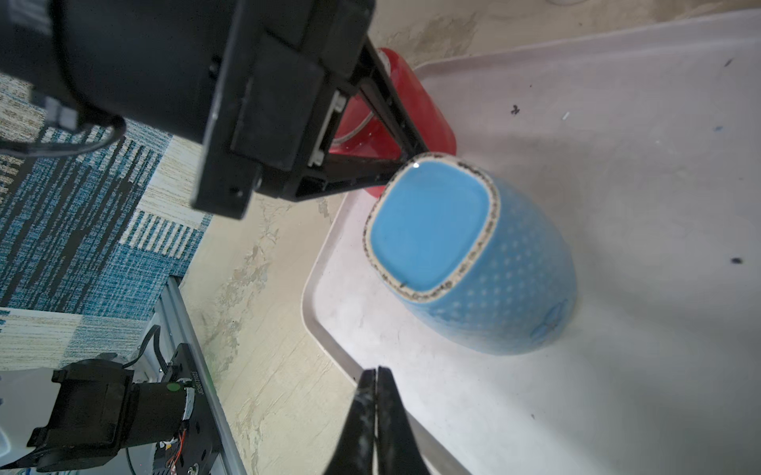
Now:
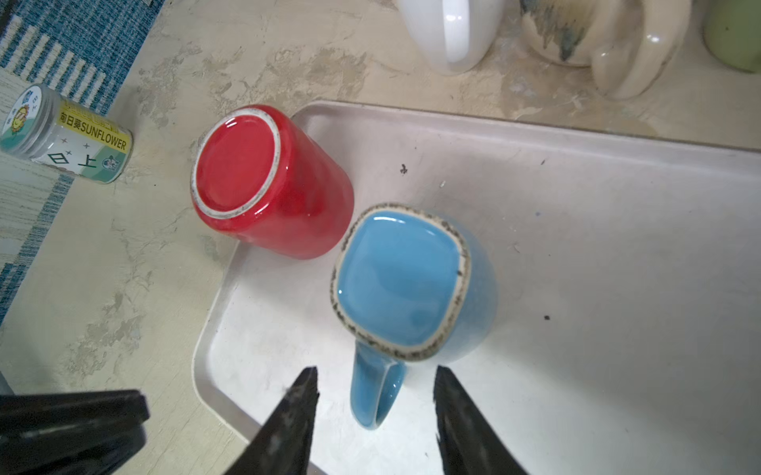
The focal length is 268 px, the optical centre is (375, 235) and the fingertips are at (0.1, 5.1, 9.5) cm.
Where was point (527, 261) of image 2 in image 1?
[699, 189]
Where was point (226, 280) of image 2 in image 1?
[333, 230]
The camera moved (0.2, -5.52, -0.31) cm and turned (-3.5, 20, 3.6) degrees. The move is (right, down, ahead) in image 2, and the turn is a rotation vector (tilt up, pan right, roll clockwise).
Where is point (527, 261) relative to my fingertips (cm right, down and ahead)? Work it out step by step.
In image 1: (699, 189)
Lens distortion: small
Without the rotation = (699, 189) rotated by (3.5, -20, -3.6) degrees = (532, 173)
Shift in y = 173 - 261 = -88 px
Pixels from centre = 173 - 235 = -62 px
Depth = (focal length * move down - pixels from centre * move ahead) / shift = (268 * (-5.52) - (-62) * (-0.31)) / (-88) = (-1479.36 - 19.22) / (-88) = -1498.58 / (-88) = 17.0 cm
Right of the camera ~ 9.7 cm
Down from the camera ~ 1.5 cm
Offset = (right, down, depth) - fingertips = (9.7, 1.5, 17.0) - (0.1, 5.1, 9.5) = (9.6, -3.6, 7.5) cm
If I closed now, would that point be between the fingertips? no
